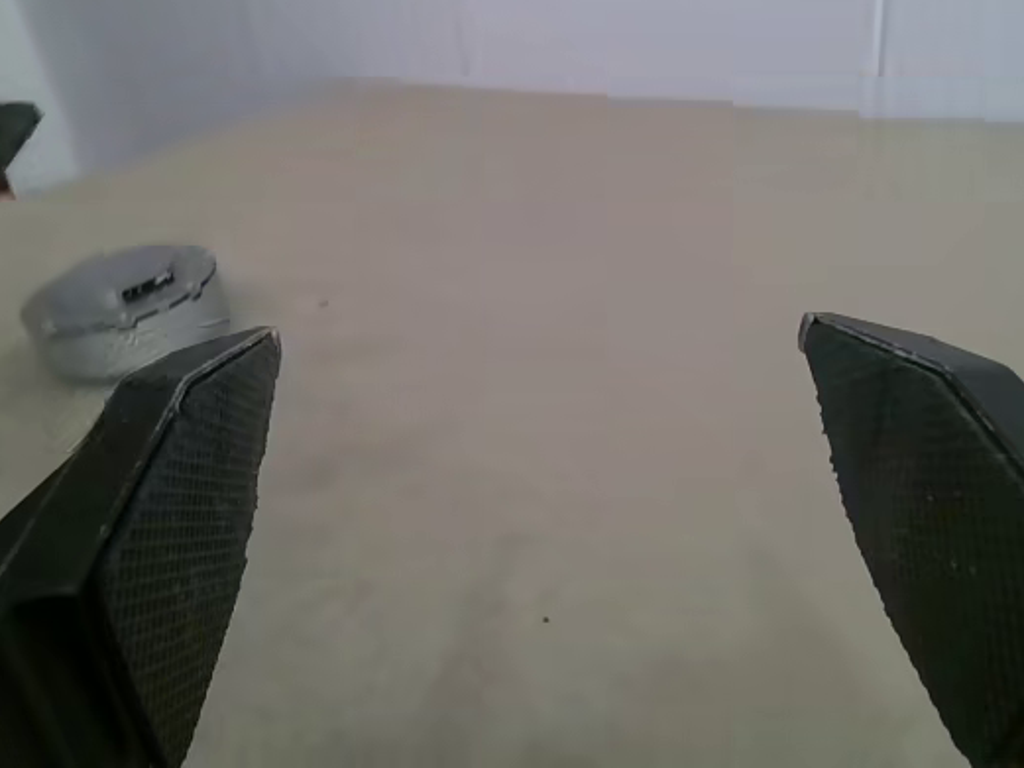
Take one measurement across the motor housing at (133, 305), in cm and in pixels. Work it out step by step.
Physical size ≈ 9.0 cm
Edge pixels: (36, 347), (216, 270)
Size in pixels = √((216 − 36)² + (347 − 270)²) = 196 px
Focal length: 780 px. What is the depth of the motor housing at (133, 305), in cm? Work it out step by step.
Depth = focal length × physical size / size in pixels = 780 × 9.0 / 196 = 35.8 cm
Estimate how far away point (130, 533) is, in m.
0.062
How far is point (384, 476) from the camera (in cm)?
27.9
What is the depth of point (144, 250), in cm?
41.0
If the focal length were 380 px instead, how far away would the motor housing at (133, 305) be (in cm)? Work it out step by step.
Depth = focal length × physical size / size in pixels = 380 × 9.0 / 196 = 17.4 cm
